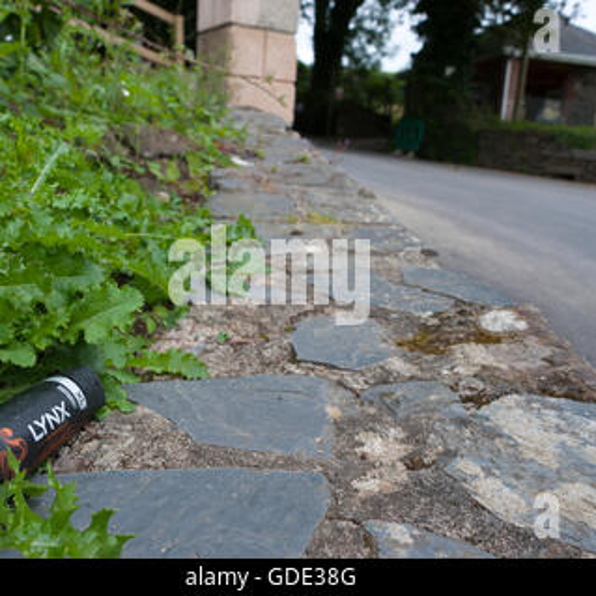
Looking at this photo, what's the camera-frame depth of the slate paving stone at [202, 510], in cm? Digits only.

66.0

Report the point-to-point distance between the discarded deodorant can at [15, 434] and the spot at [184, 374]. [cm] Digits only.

24.3

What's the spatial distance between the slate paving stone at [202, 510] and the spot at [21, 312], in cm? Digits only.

23.5

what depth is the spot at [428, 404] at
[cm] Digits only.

83.2

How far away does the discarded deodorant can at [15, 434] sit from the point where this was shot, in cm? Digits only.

66.7

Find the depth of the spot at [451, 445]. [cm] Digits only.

76.0

